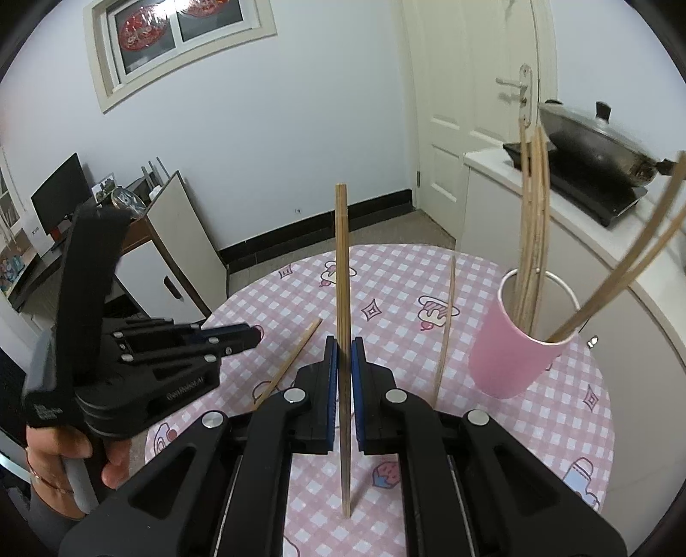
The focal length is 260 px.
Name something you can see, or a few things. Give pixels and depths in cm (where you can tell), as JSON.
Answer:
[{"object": "white cabinet", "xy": [171, 274], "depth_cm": 90.1}, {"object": "wok", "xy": [591, 137]}, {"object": "pink cup", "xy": [514, 355], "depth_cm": 16.6}]

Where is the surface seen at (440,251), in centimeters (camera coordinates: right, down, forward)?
(15.0, -4.2, 37.9)

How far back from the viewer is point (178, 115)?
99.8cm

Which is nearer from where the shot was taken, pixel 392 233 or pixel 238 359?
pixel 238 359

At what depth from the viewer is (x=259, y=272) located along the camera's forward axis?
1.547 metres

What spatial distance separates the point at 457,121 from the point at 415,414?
1.348 metres

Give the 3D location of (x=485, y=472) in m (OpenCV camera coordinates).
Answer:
(0.035, 0.047, 0.044)

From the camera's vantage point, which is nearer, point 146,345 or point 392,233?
point 146,345

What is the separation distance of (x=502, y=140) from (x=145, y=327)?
1196 mm

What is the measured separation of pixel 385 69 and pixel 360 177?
72.0 cm

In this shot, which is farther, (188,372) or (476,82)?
(476,82)

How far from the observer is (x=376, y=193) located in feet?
5.564

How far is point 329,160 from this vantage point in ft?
4.795

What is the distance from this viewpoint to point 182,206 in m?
1.117

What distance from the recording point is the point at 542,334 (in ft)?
0.667

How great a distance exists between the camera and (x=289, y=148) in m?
1.338

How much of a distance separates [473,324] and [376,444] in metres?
0.259

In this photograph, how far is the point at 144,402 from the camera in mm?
81
